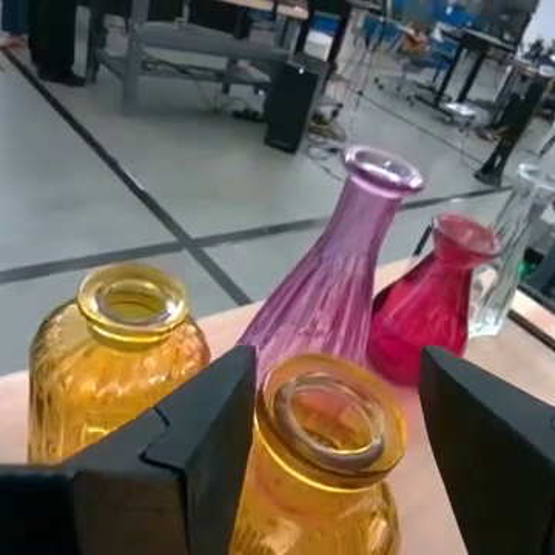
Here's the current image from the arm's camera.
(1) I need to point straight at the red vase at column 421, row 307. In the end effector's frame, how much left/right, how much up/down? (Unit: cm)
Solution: Right by 6.2cm, down by 6.1cm.
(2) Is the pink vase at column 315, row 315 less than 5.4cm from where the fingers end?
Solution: Nope.
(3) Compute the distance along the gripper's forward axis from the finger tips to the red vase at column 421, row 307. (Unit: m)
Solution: 0.179m.
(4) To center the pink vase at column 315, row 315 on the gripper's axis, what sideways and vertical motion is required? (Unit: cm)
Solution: Left by 0.3cm, down by 3.4cm.
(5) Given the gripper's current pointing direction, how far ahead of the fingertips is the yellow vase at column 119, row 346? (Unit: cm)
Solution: 4.1cm.
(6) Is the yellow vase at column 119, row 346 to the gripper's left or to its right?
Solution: Left.
